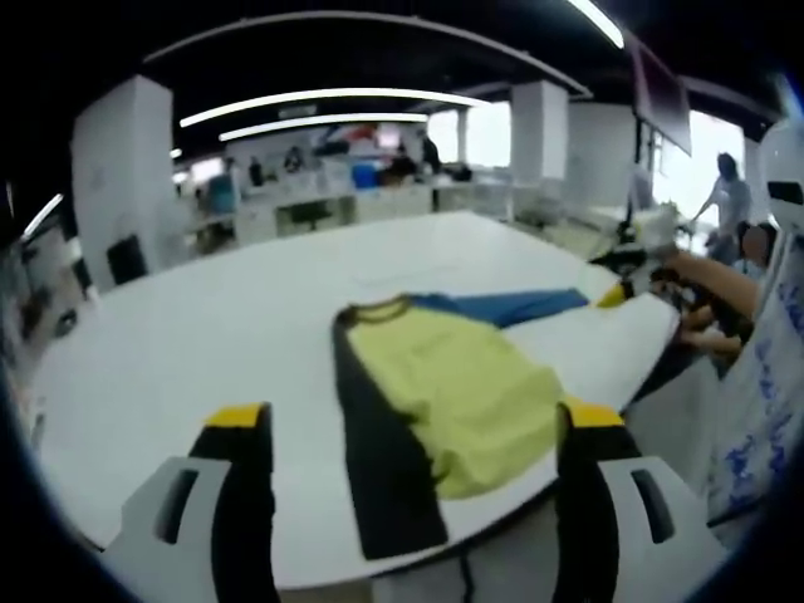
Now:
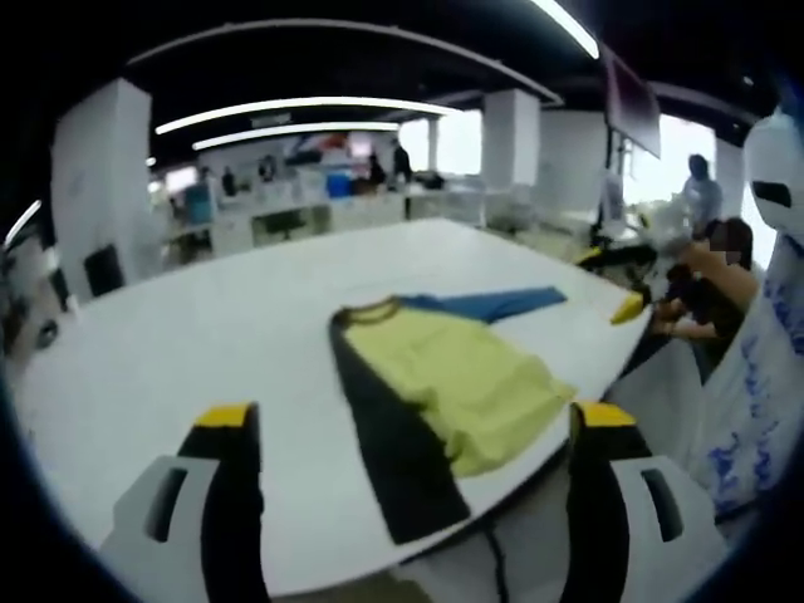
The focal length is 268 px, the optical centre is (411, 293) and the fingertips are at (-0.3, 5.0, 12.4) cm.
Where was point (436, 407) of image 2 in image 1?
[428, 420]
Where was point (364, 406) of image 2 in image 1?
[356, 414]
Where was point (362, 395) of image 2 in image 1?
[356, 401]
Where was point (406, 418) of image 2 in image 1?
[396, 430]
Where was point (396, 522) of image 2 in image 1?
[370, 538]
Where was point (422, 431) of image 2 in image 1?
[411, 446]
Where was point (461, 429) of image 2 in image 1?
[451, 447]
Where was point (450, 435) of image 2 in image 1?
[438, 453]
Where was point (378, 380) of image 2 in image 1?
[374, 386]
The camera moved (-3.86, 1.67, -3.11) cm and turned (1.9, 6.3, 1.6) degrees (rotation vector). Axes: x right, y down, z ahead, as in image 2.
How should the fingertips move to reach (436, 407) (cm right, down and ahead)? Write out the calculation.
Match in image 1: (428, 420)
Lens distortion: small
Corrected for the turn = (428, 420) rotated by (-1.9, -6.3, -1.6) degrees = (402, 431)
Parallax in x = 402 − 436 = -34 px
Pixels from centre = 402 − 411 = -9 px
Depth = (focal length × move right − pixels from centre × move ahead) ÷ parallax = (268 × (-3.86) − (-9) × (-3.11)) ÷ (-34) = (-1034.48 − 27.99) ÷ (-34) = -1062.47 ÷ (-34) = 31.2 cm
Right of the camera ≈ 3.1 cm
Down from the camera ≈ 14.3 cm
Offset = (right, down, depth) − fingertips = (3.1, 14.3, 31.2) − (-0.3, 5.0, 12.4) = (3.4, 9.3, 18.8) cm
Is that point where the fingertips would close? no
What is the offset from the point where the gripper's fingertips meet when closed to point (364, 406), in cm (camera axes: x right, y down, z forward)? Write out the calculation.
Match in image 1: (356, 414)
Lens distortion: small
Corrected for the turn = (356, 414) rotated by (-1.9, -6.3, -1.6) degrees = (327, 431)
Parallax in x = 327 − 364 = -37 px
Pixels from centre = 327 − 411 = -84 px
Depth = (focal length × move right − pixels from centre × move ahead) ÷ parallax = (268 × (-3.86) − (-84) × (-3.11)) ÷ (-37) = (-1034.48 − 261.24) ÷ (-37) = -1295.72 ÷ (-37) = 35.0 cm
Right of the camera ≈ -6.6 cm
Down from the camera ≈ 15.9 cm
Offset = (right, down, depth) − fingertips = (-6.6, 15.9, 35.0) − (-0.3, 5.0, 12.4) = (-6.3, 10.9, 22.6) cm
Is that point where the fingertips would close? no
